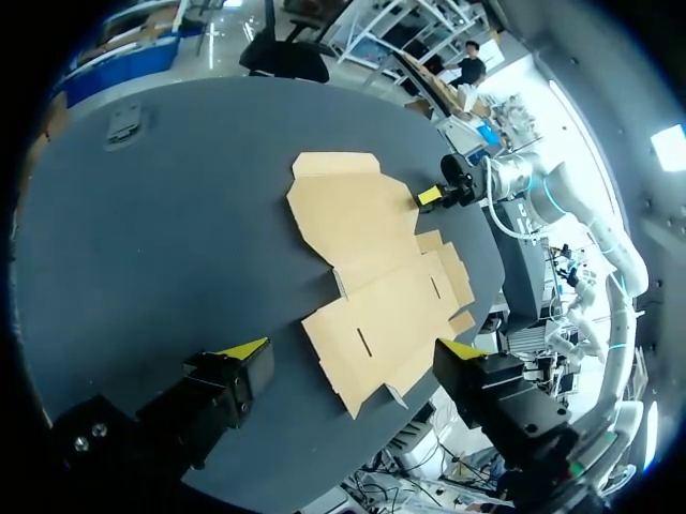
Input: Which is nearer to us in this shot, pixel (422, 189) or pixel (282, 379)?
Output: pixel (282, 379)
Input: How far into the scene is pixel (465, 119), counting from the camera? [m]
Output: approximately 1.18 m
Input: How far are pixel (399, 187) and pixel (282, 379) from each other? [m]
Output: approximately 0.39 m
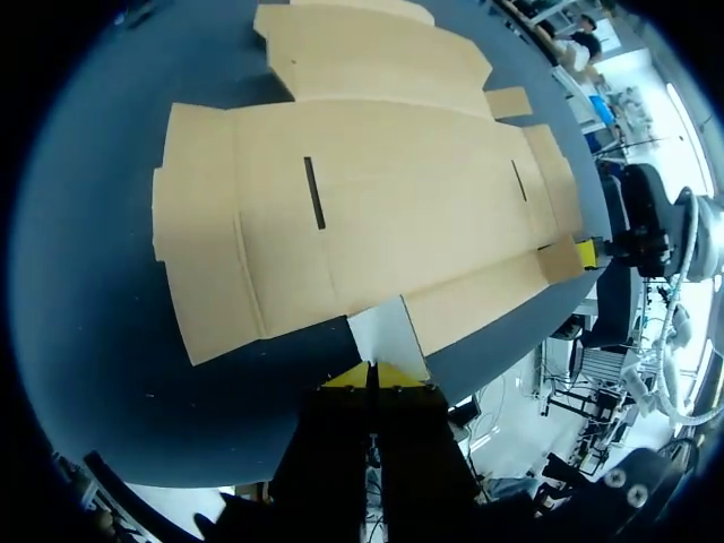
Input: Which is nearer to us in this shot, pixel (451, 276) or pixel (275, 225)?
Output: pixel (275, 225)
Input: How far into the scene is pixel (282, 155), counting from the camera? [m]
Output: approximately 0.12 m
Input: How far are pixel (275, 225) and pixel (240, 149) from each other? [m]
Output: approximately 0.05 m
